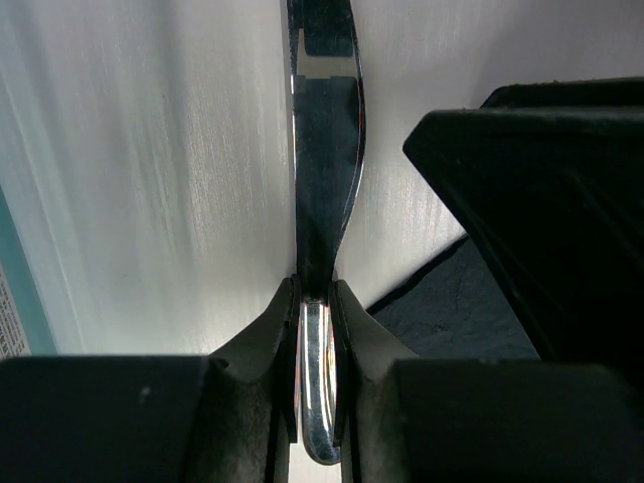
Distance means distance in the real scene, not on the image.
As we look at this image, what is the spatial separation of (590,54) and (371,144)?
71mm

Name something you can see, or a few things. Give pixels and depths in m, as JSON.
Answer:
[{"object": "napkin", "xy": [458, 312], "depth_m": 0.163}, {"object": "shiny metal utensil", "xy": [325, 171], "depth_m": 0.126}]

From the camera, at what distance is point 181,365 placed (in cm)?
3.5

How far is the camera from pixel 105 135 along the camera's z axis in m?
0.12

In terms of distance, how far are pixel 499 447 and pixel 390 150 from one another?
11.0cm

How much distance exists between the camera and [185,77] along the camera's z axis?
0.11 meters

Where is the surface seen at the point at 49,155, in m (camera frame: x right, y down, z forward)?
(-0.085, -0.027, 0.121)

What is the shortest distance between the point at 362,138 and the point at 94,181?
0.09m

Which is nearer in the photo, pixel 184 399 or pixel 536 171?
pixel 184 399

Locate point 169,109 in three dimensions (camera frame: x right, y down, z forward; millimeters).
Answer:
(-46, -40, 118)

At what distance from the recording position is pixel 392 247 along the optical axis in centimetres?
14.7

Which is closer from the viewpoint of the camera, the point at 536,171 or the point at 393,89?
the point at 536,171

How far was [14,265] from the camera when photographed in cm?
12.4

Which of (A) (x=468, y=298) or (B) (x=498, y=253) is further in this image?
(A) (x=468, y=298)

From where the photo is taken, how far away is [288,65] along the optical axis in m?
0.12

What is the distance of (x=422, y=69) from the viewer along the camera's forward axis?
118 mm

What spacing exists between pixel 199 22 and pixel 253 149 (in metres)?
0.04

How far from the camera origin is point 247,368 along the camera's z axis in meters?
0.07
